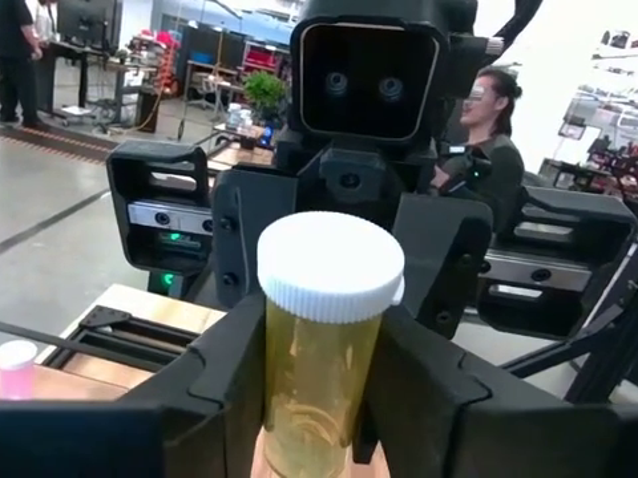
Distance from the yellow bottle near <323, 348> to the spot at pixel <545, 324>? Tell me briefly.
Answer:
Somewhere around 13.3cm.
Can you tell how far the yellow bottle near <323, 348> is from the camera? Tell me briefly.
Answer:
I'd estimate 8.3cm.
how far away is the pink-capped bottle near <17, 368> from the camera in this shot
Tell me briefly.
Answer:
Somewhere near 29.5cm.
